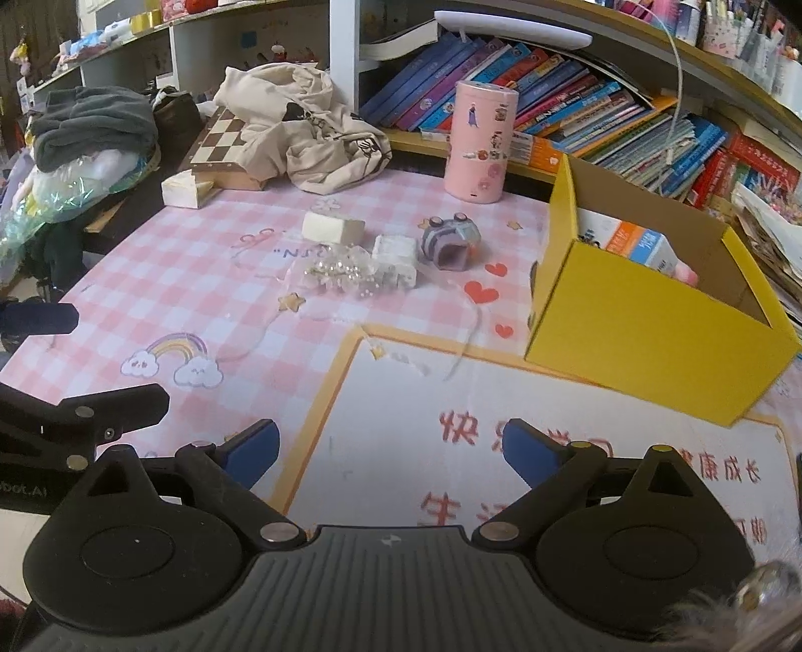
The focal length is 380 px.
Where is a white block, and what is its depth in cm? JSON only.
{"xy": [331, 227], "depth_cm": 36.2}
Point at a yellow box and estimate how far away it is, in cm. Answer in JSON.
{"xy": [651, 311], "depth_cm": 21.5}
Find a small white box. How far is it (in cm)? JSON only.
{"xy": [397, 254], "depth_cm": 34.6}
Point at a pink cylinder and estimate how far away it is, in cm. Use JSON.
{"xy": [480, 148], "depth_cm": 43.2}
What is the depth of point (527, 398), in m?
0.272
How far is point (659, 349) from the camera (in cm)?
23.1
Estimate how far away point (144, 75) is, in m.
0.769
